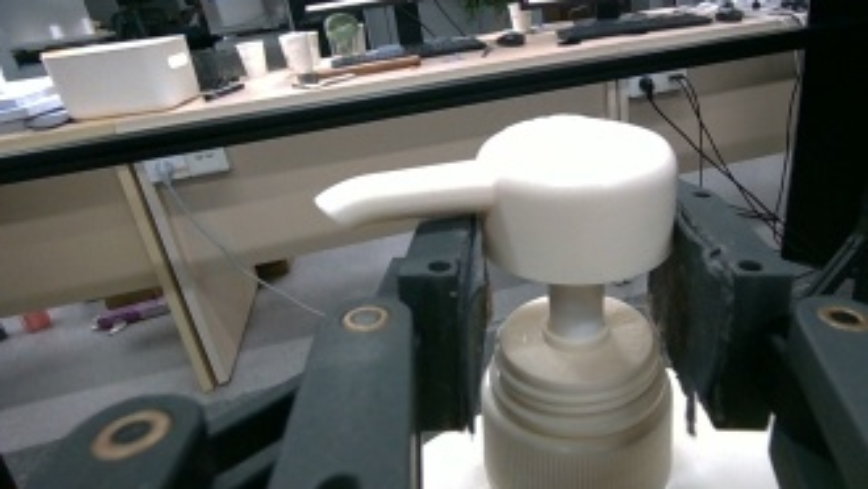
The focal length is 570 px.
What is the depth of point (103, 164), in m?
0.80
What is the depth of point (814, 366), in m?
0.06
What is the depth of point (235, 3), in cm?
367.9
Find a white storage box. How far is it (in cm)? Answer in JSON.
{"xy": [127, 77], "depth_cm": 122.4}
